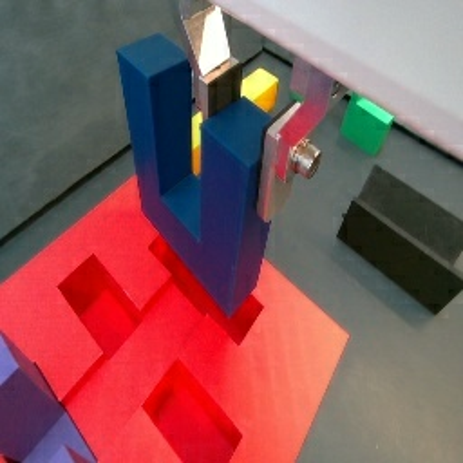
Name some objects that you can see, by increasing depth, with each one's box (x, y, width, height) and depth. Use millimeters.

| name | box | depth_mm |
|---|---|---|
| purple block | [0, 333, 63, 128] | 161 |
| purple block | [24, 414, 72, 49] | 186 |
| red board with slots | [0, 179, 347, 284] | 211 |
| black block | [338, 166, 125, 147] | 282 |
| green block | [340, 94, 54, 62] | 413 |
| yellow block | [192, 69, 87, 106] | 426 |

